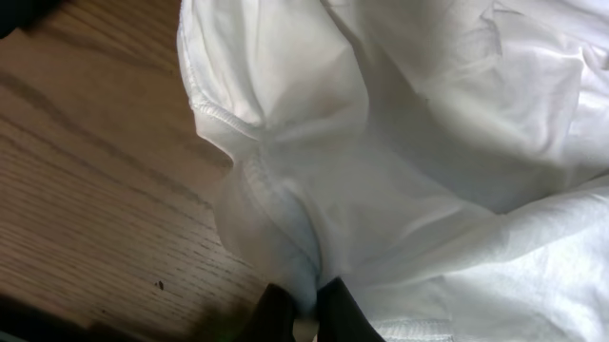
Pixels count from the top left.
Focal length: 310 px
est. distance the brown wooden table near 86,190 to pixel 248,55: 152 millimetres
the white T-shirt near 409,142 distance to camera: 226 millimetres
distance between pixel 235,154 and the white T-shirt near 409,142: 125 millimetres
depth of the brown wooden table near 86,190: 220 millimetres
measured depth of pixel 53,96: 214 millimetres
d(pixel 500,44, pixel 376,66): 86 millimetres
pixel 248,55 camera range: 201 millimetres
